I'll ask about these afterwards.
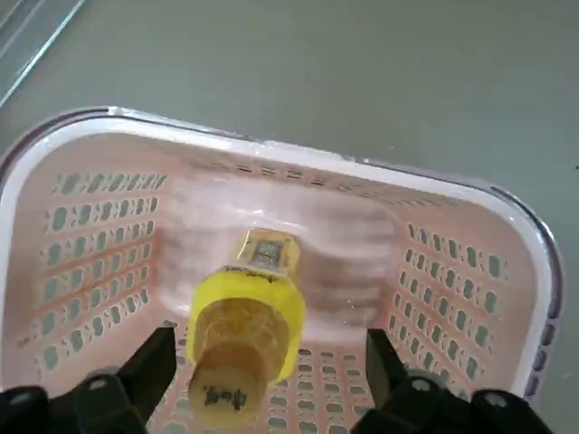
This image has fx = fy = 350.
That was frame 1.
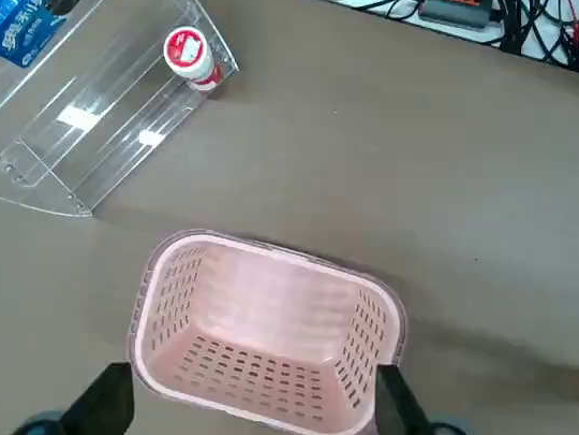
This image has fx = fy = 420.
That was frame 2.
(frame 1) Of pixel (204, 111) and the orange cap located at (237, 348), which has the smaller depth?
orange cap located at (237, 348)
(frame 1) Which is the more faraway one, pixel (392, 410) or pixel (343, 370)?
pixel (343, 370)
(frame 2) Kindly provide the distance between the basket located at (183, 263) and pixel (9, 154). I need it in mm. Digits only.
339
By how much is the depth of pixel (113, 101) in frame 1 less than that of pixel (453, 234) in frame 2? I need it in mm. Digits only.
293
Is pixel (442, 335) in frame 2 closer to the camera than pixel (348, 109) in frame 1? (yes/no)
no
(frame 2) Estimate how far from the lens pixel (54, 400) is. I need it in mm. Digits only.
638
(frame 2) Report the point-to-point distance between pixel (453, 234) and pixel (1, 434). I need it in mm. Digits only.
779
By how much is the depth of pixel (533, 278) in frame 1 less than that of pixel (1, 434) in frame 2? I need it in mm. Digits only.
459
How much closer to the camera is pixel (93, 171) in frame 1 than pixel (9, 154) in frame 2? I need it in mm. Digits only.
408
